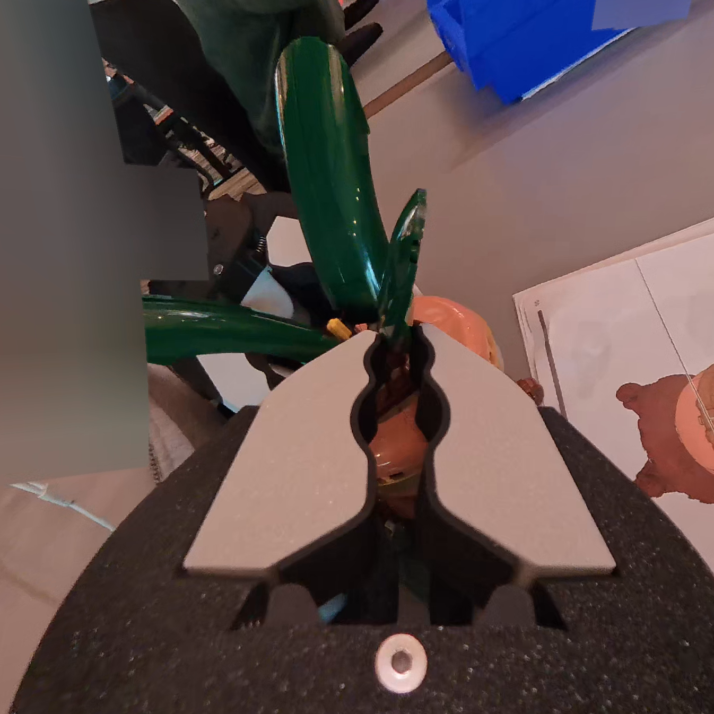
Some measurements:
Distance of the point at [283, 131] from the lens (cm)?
13 centimeters
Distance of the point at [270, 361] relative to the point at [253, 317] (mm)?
91 millimeters
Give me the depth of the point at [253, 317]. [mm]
131 millimeters
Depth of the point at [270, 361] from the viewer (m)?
0.22 meters
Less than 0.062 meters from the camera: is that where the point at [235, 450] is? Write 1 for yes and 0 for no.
0
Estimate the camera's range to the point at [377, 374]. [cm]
12 centimeters
